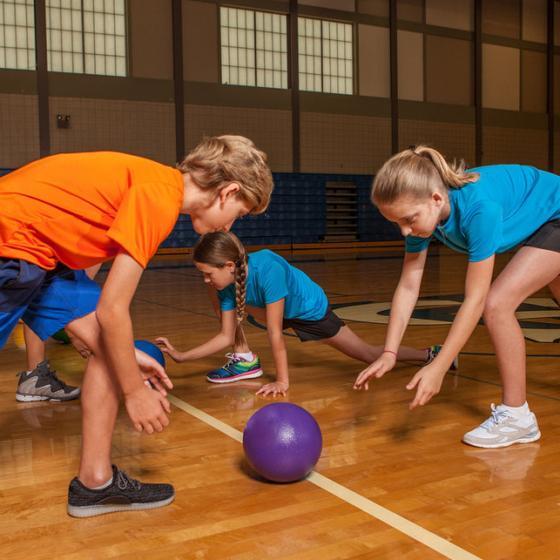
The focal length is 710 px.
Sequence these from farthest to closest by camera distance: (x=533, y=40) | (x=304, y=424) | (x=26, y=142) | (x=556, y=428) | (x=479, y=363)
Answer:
(x=533, y=40)
(x=26, y=142)
(x=479, y=363)
(x=556, y=428)
(x=304, y=424)

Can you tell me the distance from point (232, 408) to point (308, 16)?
1590 centimetres

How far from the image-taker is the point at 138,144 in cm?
1590

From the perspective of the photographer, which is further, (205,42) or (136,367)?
(205,42)

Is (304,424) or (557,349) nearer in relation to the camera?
(304,424)

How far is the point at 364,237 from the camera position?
1916 cm

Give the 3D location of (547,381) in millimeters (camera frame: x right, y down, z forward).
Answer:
(1394, 531, 3643)

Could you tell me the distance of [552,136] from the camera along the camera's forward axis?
71.5 feet

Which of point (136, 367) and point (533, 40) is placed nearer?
point (136, 367)

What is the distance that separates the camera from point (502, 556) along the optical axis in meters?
1.74

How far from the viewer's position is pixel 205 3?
16265mm

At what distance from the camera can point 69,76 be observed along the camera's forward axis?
49.3 feet

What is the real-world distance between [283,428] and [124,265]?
88 cm

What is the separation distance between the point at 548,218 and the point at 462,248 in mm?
371

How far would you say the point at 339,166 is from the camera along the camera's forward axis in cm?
1845

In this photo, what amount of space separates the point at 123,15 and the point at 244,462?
1473 centimetres

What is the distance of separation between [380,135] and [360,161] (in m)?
0.87

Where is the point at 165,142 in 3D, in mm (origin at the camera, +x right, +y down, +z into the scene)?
(-2615, -3128, 16203)

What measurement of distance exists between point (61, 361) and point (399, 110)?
1600 centimetres

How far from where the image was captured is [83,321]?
210 centimetres

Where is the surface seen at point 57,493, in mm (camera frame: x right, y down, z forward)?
(-714, 686, 2260)

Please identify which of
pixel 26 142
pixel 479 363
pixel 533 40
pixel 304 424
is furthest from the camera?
pixel 533 40

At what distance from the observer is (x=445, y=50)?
19.5 metres
